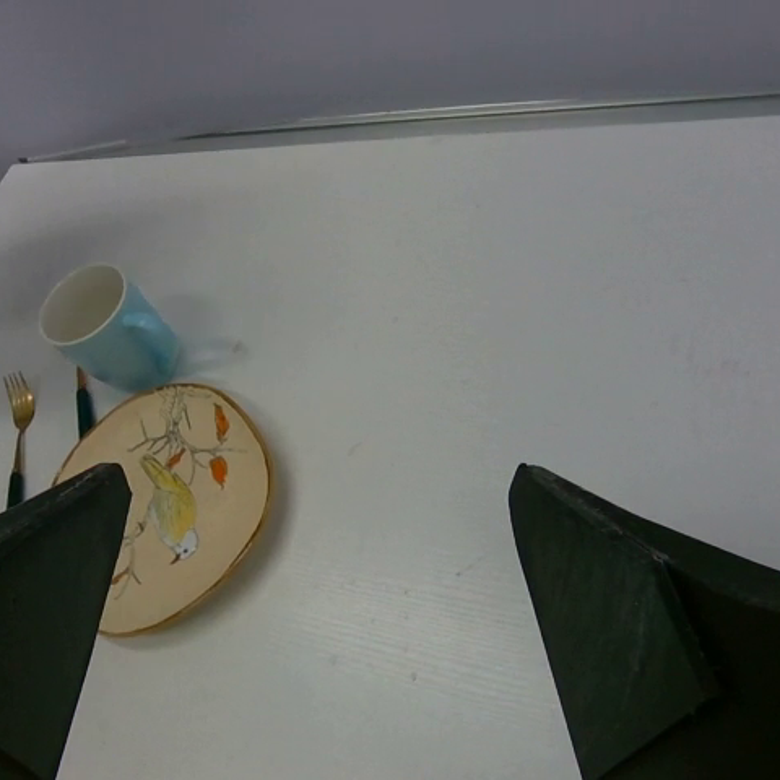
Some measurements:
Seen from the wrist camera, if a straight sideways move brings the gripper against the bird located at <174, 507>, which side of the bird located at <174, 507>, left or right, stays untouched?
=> left
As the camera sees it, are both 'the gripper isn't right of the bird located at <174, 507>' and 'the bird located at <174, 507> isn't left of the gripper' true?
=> no
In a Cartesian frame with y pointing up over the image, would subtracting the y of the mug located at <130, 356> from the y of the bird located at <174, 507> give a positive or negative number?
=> negative
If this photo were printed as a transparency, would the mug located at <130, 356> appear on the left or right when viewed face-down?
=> right
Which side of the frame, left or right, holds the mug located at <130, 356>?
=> left
